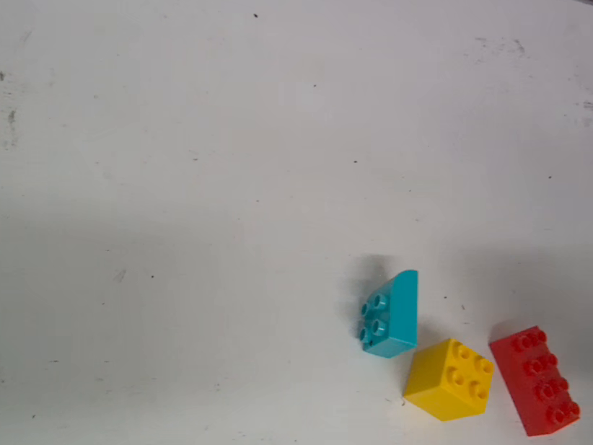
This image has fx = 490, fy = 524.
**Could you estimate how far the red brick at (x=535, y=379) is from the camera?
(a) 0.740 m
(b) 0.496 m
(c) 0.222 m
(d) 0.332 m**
d

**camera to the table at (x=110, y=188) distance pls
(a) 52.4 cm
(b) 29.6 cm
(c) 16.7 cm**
b

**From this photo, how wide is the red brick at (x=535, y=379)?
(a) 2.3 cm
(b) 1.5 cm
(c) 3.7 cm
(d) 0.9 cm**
c

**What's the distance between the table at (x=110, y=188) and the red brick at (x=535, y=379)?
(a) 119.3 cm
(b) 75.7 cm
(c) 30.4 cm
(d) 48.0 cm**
c

